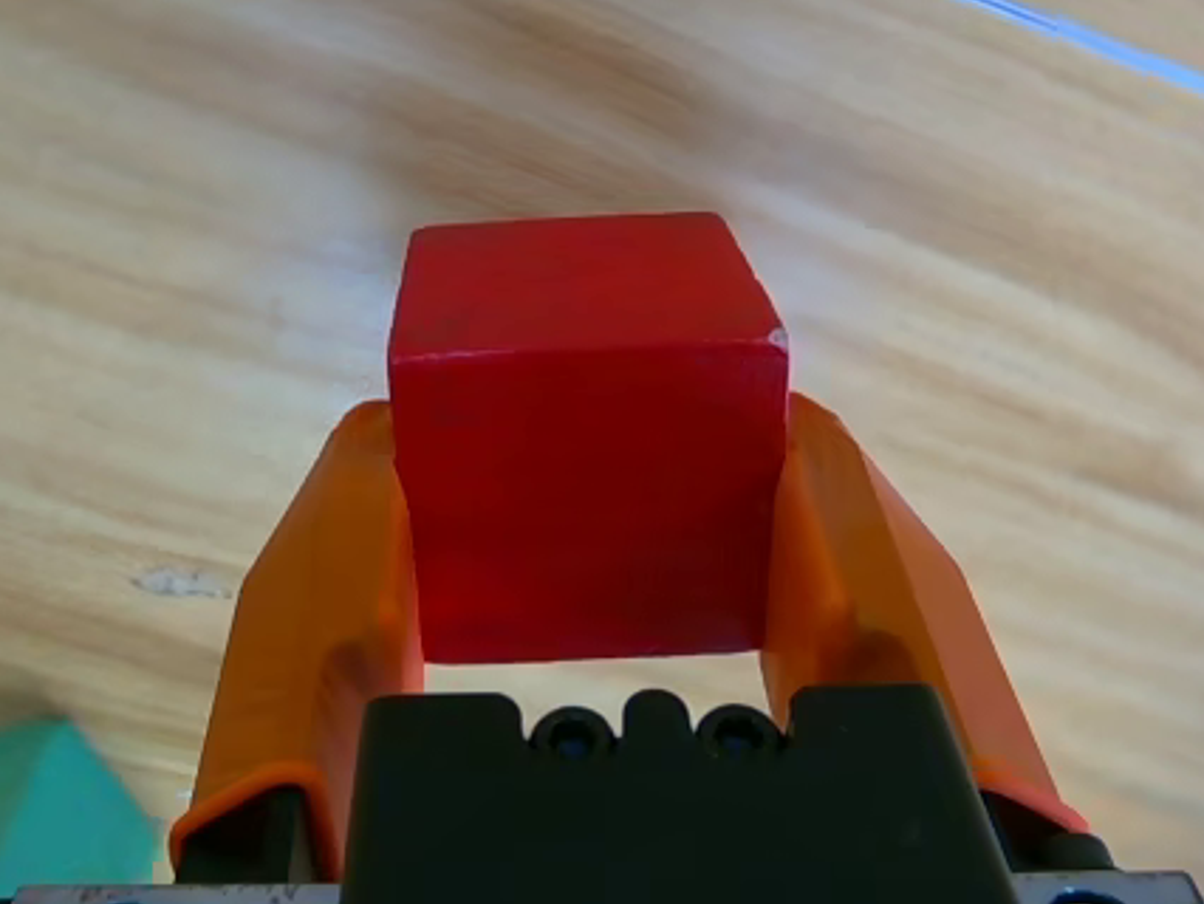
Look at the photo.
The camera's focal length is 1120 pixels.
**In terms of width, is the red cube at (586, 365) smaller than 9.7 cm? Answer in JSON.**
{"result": true}

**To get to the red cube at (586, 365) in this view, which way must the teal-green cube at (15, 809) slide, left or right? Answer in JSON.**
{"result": "right"}

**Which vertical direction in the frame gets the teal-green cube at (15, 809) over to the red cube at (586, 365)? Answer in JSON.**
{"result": "up"}

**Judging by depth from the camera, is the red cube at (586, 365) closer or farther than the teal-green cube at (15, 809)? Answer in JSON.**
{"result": "closer"}

